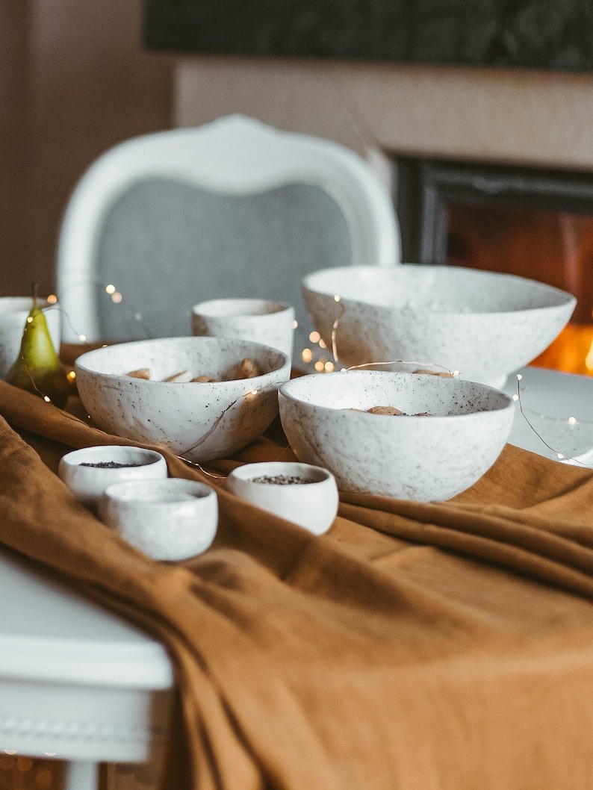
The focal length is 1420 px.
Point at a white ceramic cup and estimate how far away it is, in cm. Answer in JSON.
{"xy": [162, 516], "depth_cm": 96.8}
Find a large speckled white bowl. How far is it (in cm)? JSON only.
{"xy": [435, 318], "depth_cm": 126.9}
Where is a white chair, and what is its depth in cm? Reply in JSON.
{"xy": [213, 227], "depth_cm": 201.7}
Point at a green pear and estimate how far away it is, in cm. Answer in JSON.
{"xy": [39, 362], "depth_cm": 125.9}
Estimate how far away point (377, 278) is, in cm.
148.3
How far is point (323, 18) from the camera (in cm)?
233.0
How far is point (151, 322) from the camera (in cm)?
202.8
